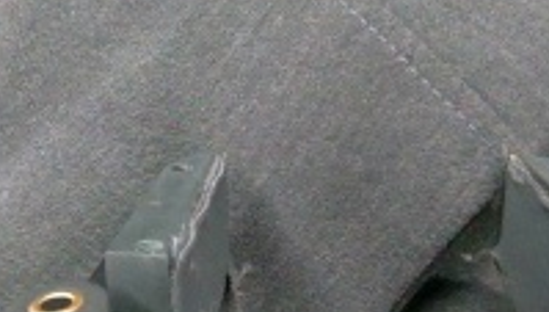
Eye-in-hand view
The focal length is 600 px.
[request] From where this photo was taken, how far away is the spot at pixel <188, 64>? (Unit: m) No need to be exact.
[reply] Maybe 0.14 m.
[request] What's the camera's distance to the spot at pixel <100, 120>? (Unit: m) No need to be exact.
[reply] Around 0.13 m.
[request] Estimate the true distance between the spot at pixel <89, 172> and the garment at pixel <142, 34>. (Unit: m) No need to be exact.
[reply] About 0.05 m apart.
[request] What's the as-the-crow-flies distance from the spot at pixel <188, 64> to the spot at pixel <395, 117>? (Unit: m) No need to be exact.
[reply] Approximately 0.05 m.
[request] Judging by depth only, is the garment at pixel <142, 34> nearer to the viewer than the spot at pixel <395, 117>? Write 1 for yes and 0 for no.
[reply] 0
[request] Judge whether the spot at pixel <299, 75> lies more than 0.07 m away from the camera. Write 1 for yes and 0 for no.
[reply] 1
